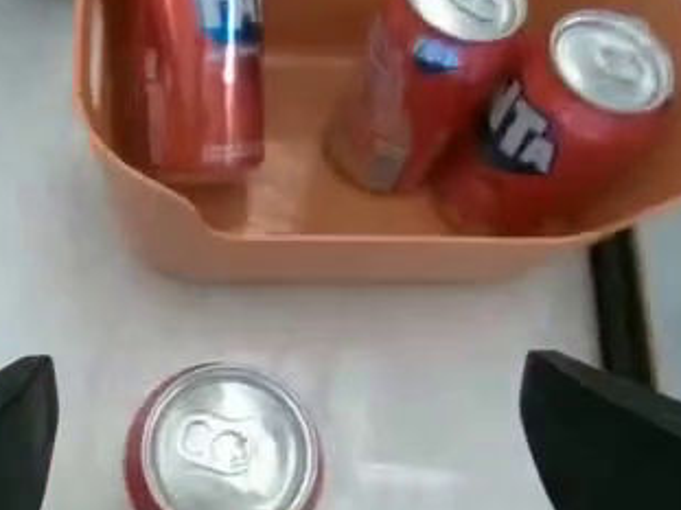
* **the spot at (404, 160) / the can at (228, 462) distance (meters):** 0.209
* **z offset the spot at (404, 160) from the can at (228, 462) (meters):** 0.165
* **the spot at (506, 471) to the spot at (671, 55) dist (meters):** 0.213
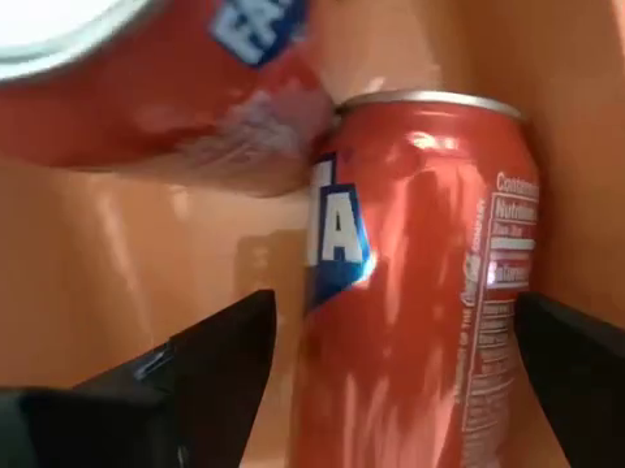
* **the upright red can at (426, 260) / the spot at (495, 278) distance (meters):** 0.017
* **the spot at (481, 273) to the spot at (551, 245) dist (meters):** 0.042
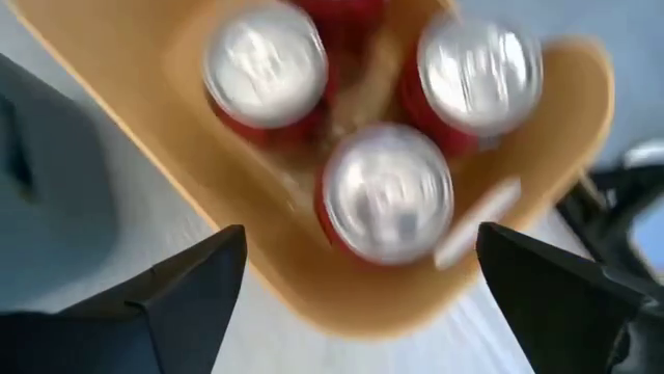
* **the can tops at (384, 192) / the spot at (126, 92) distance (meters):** 0.164
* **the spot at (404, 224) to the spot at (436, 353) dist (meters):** 0.169
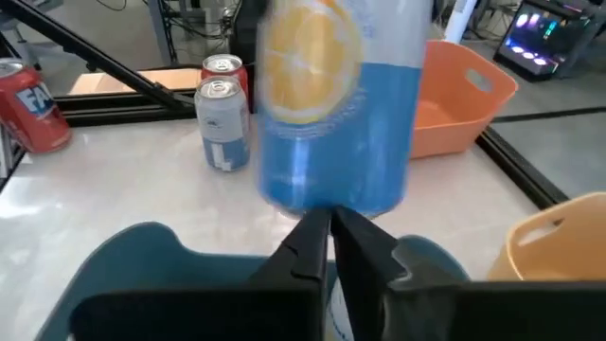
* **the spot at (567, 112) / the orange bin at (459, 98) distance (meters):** 2.452
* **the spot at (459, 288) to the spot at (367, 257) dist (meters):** 0.032
